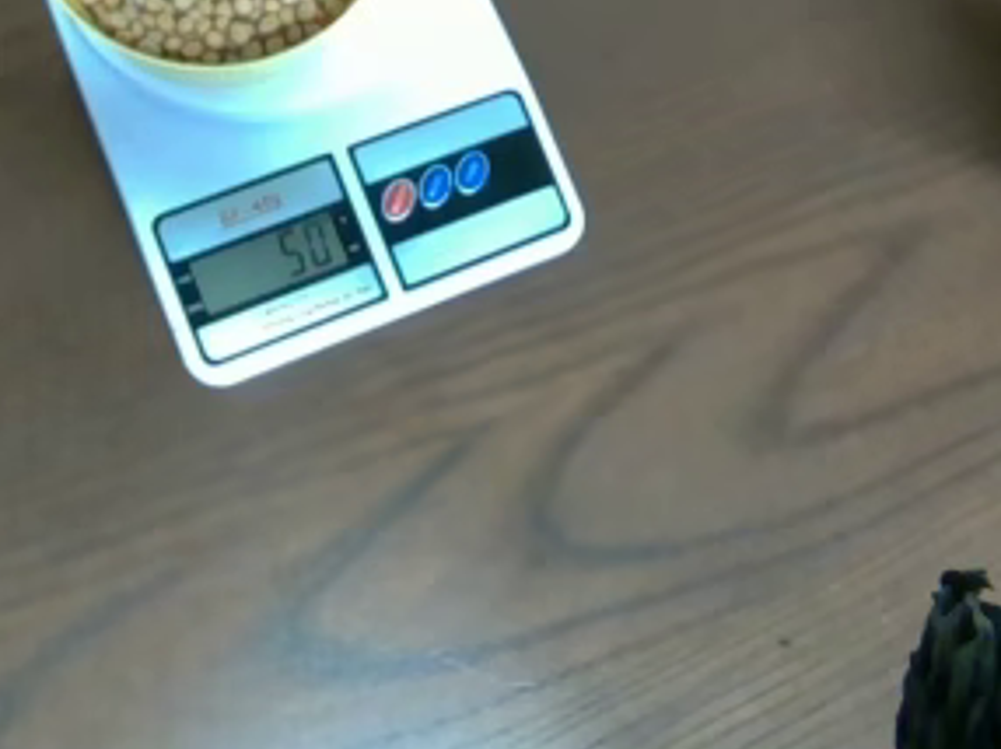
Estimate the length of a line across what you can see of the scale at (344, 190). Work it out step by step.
Real size: about 14.9 cm
Edges: (108, 160), (487, 4)
Size in the image = sqrt((487 - 108)^2 + (160 - 4)^2) = 410 px
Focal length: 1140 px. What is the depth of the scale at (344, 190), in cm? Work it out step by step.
Depth = focal length * real size / size in the image = 1140 * 14.9 / 410 = 41.4 cm
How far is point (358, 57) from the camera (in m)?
0.40
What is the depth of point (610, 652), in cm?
38.8
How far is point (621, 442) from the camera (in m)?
0.41
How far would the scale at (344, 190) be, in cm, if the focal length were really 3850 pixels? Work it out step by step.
Depth = focal length * real size / size in the image = 3850 * 14.9 / 410 = 139.9 cm
